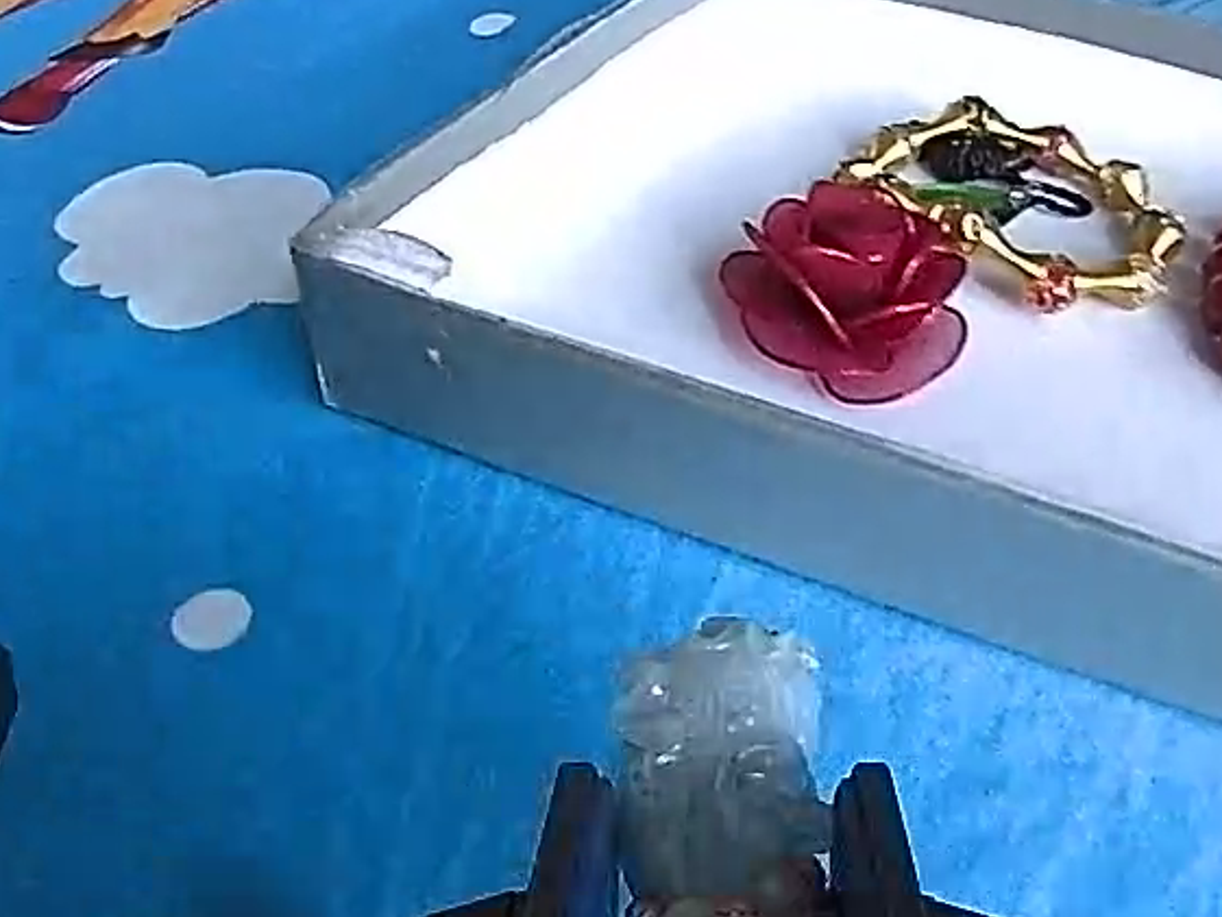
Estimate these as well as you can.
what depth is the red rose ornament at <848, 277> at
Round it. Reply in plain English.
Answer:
The camera sees the red rose ornament at <848, 277> at a depth of 9 inches.
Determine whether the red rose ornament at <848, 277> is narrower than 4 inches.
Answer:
yes
